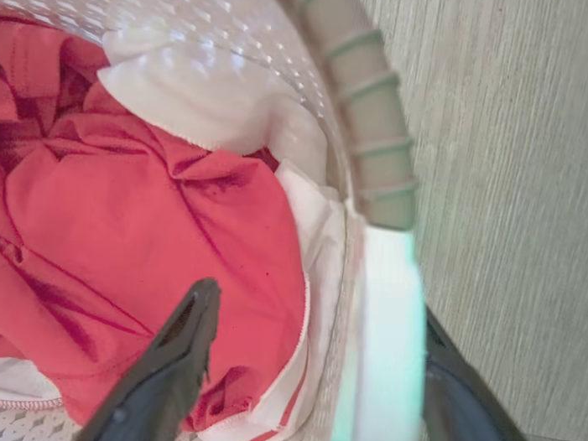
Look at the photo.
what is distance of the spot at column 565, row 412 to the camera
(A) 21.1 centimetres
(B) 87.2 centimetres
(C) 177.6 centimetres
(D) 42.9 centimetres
A
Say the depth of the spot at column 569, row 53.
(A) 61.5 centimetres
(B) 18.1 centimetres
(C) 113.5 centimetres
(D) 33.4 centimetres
B
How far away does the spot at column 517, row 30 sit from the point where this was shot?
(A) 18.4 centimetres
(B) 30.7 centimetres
A
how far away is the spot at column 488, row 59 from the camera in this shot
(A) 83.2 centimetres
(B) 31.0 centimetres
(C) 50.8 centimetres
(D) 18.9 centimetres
D
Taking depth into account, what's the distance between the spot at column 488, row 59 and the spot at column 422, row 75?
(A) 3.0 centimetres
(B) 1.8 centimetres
A
